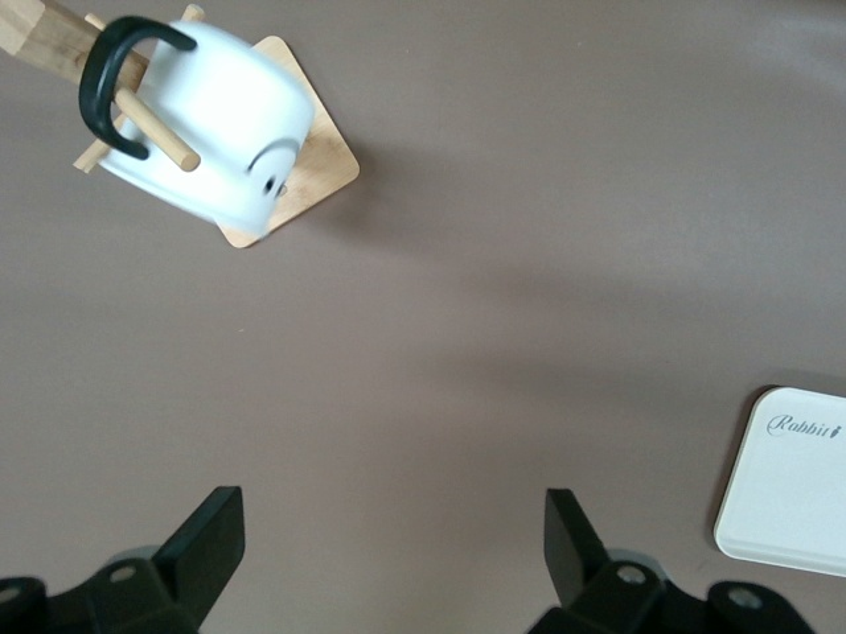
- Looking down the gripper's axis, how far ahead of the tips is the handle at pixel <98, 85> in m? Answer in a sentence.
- The forward distance from the fingertips along the tool axis to the handle at pixel <98, 85> is 0.070 m.
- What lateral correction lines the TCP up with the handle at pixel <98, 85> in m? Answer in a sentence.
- The arm's lateral step to align the jaws with the handle at pixel <98, 85> is 0.132 m left.
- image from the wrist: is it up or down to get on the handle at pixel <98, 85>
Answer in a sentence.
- Per the wrist feed, pointing the jaws at the handle at pixel <98, 85> needs a move up.
